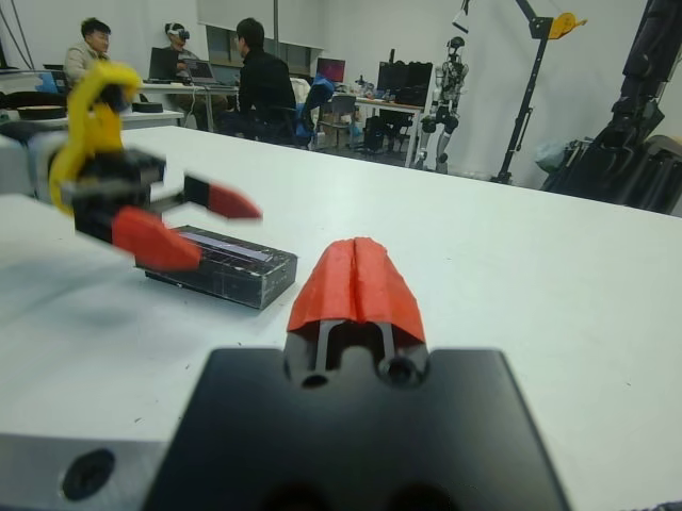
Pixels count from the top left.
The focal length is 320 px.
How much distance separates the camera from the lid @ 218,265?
approx. 22.8 centimetres
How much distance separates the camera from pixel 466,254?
approx. 33.9 centimetres
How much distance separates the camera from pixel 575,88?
approx. 235.1 centimetres
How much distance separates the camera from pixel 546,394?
approx. 19.1 centimetres
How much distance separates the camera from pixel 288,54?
approx. 318.6 centimetres
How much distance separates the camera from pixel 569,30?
approx. 213.9 centimetres
